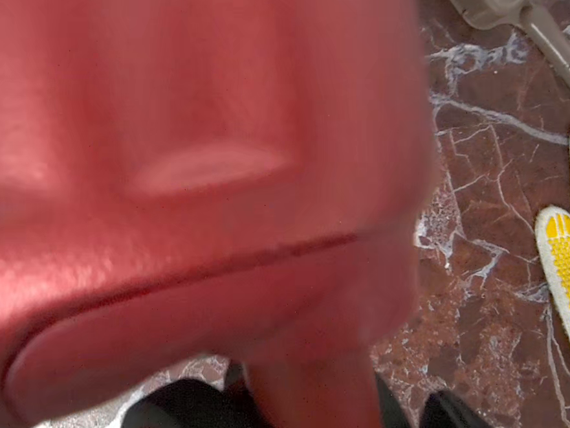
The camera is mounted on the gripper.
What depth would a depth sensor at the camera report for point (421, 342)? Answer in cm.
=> 34.3
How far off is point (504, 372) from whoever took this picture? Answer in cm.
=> 36.2
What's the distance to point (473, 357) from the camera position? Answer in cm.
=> 35.5
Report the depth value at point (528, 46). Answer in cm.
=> 35.3
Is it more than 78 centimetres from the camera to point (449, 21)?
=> no
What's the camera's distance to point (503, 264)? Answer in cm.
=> 35.8
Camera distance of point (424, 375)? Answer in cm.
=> 34.5
